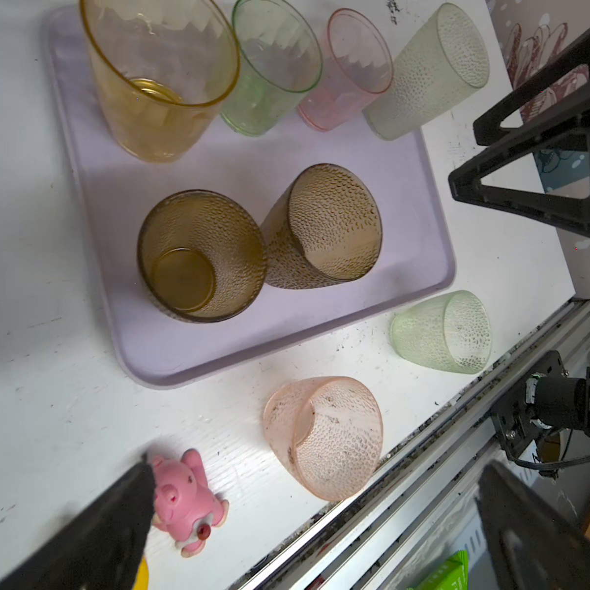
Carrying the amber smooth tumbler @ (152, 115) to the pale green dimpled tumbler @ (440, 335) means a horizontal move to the right in the frame.
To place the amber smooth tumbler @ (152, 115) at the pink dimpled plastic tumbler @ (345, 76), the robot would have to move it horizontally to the right in the image.
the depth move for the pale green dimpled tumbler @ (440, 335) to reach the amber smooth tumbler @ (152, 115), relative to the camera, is closer
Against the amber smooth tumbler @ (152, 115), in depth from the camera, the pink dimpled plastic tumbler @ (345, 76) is farther.
